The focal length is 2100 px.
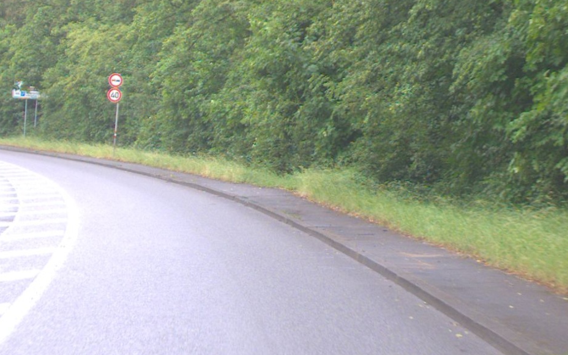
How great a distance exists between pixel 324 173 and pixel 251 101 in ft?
58.7

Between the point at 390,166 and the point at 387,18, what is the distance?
4.27 meters

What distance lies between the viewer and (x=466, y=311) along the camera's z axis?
58.5ft

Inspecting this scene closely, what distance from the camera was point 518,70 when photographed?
3436 cm

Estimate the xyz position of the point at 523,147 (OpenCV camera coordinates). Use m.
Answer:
(4.14, -0.52, 36.26)

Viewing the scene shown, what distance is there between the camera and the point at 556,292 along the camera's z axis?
19738 mm

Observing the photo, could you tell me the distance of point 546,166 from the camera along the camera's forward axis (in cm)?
3539

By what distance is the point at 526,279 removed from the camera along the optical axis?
21121mm

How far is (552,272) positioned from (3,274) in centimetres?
575

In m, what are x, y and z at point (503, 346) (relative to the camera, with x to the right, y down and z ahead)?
(1.60, 1.22, 15.25)

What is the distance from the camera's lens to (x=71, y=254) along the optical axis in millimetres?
26279

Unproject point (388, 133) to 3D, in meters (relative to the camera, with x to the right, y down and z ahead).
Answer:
(2.24, -0.93, 44.66)

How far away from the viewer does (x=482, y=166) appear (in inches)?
1631

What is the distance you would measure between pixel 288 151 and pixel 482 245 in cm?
3883

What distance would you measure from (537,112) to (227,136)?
4379 centimetres

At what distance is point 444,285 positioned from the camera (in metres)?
20.2

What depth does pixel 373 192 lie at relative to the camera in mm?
40169
